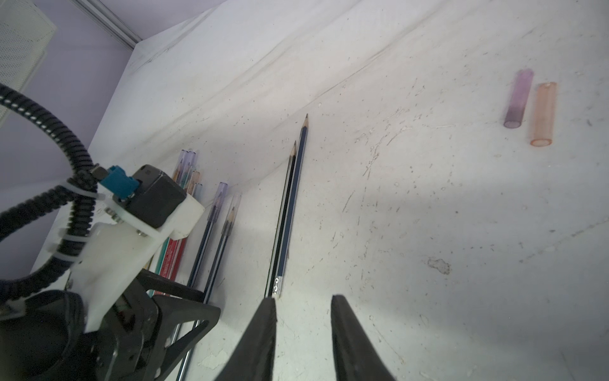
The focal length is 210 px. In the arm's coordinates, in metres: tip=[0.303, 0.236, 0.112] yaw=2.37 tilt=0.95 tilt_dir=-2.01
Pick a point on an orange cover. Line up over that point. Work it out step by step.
Orange cover: at (542, 113)
Going straight down, the gripper lands at: (350, 298)
Offset right in the image ≈ 0.157 m
Offset up in the image ≈ 0.120 m
Image right, in the arm's axes = (cos(yaw), sin(yaw)) = (cos(2.37), sin(2.37)) = (-0.717, 0.697)
Image up, in the arm's axes = (-sin(yaw), cos(yaw)) = (-0.697, -0.717)
Move = offset right × image right + offset up × image up = 0.157 × (-0.717, 0.697) + 0.120 × (-0.697, -0.717) = (-0.196, 0.023) m
Goal = tip + move = (0.303, 0.236) + (-0.196, 0.023) = (0.107, 0.259) m
Length of the move = √((-0.196)² + 0.023²) = 0.197 m
Lined up already (within 0.02 m)? 0.197 ≥ 0.02, so no
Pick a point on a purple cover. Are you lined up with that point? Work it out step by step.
Purple cover: at (518, 99)
Going straight down, the gripper lands at: (350, 298)
Offset right in the image ≈ 0.148 m
Offset up in the image ≈ 0.136 m
Image right, in the arm's axes = (cos(yaw), sin(yaw)) = (cos(2.37), sin(2.37)) = (-0.717, 0.697)
Image up, in the arm's axes = (-sin(yaw), cos(yaw)) = (-0.697, -0.717)
Move = offset right × image right + offset up × image up = 0.148 × (-0.717, 0.697) + 0.136 × (-0.697, -0.717) = (-0.201, 0.006) m
Goal = tip + move = (0.303, 0.236) + (-0.201, 0.006) = (0.102, 0.242) m
Length of the move = √((-0.201)² + 0.006²) = 0.201 m
Lined up (within 0.02 m)? 0.201 ≥ 0.02, so no
